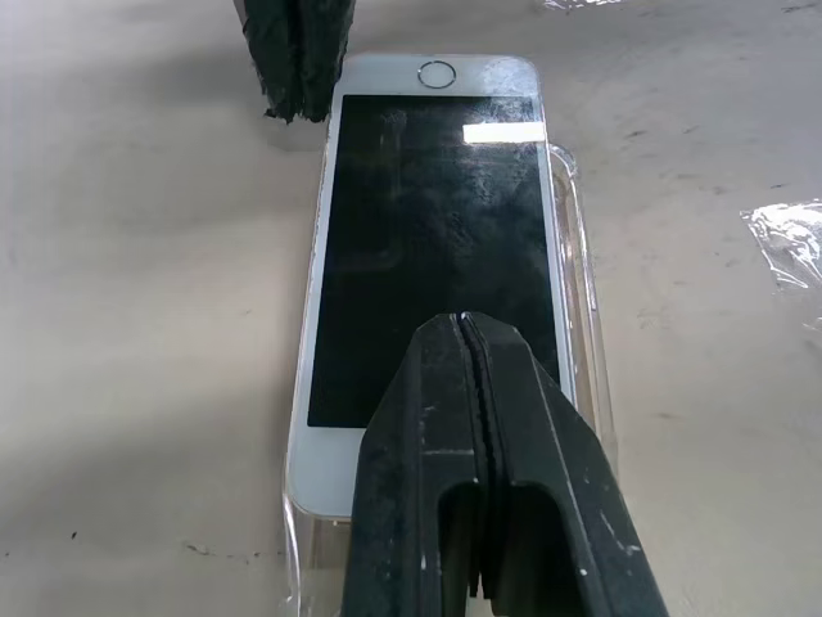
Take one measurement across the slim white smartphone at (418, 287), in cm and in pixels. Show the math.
Actual size ≈ 5.6 cm
Edge pixels: (308, 287), (563, 287)
Size in pixels = 563 − 308 = 255 px
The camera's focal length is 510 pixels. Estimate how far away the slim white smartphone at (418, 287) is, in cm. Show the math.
Depth = focal length × actual size ÷ size in pixels = 510 × 5.6 ÷ 255 = 11.2 cm
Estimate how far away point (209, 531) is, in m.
0.093
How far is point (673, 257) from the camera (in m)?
0.117
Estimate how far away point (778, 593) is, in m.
0.084
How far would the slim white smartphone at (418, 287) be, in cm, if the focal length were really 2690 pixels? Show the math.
Depth = focal length × actual size ÷ size in pixels = 2690 × 5.6 ÷ 255 = 59.1 cm
